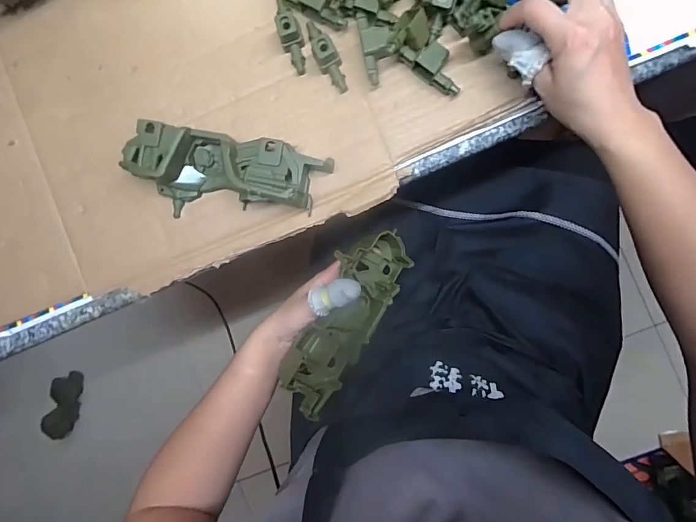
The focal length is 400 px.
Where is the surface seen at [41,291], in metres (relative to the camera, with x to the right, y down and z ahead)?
(-0.307, 0.030, 0.396)

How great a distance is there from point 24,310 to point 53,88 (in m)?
0.223

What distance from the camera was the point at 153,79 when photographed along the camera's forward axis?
0.381m

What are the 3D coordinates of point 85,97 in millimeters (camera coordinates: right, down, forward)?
(-253, -158, 382)

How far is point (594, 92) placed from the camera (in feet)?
0.915

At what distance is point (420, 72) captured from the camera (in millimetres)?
346

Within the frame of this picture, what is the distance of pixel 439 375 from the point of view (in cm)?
41.0

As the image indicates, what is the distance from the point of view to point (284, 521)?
0.253 meters

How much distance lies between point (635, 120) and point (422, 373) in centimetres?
28.6

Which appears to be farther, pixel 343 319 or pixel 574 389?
pixel 574 389

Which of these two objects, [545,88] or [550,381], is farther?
[550,381]

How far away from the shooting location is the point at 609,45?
27.0 centimetres

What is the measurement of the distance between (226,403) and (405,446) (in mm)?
183

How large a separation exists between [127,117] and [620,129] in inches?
16.62

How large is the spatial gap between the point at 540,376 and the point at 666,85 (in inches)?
55.52

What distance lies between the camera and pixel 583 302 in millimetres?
464

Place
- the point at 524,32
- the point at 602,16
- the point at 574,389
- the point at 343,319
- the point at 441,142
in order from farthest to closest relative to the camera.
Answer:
the point at 574,389 → the point at 343,319 → the point at 441,142 → the point at 524,32 → the point at 602,16

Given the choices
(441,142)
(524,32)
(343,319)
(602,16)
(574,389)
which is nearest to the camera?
(602,16)

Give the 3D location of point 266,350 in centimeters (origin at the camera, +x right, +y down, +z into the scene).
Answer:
(-8.1, 8.9, 39.2)

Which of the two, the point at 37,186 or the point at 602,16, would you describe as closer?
the point at 602,16

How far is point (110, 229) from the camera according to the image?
387mm

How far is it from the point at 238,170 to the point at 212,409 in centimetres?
22.8

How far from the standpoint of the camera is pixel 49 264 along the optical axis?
39.4 cm
